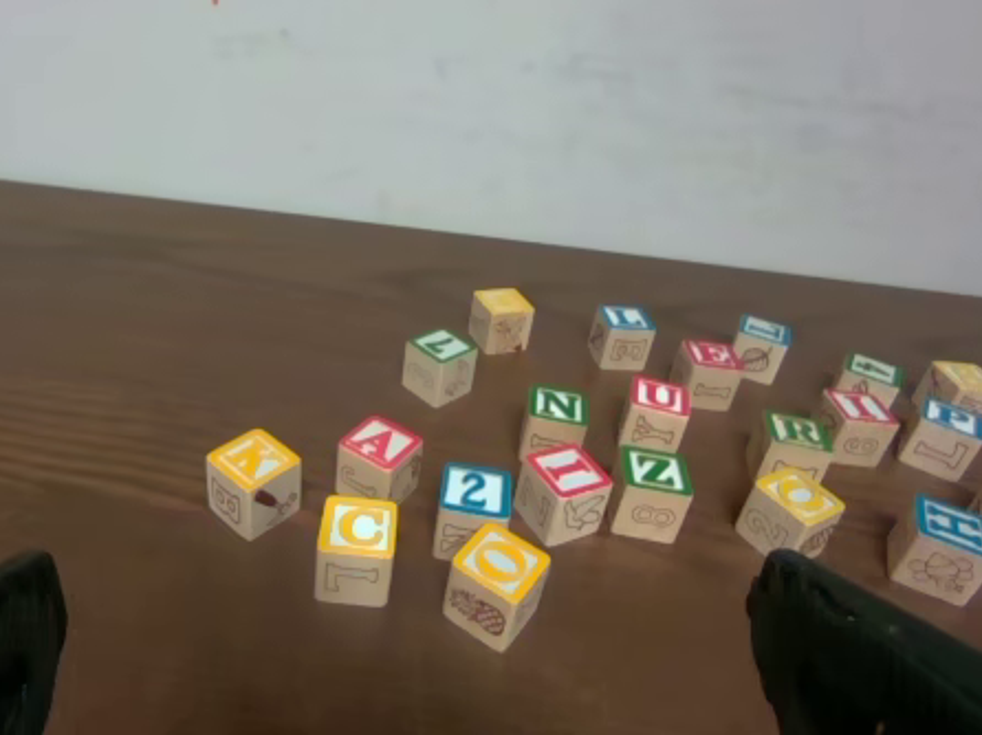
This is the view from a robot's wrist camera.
**Which direction, left or right in the image, do you nudge the wooden block at (359,518) to move it farther from the wooden cube at (564,483)?**
left

**Panning a tight window horizontally from the wooden cube at (564,483) toward the wooden block at (359,518): is that a pan to the right or left?**
left

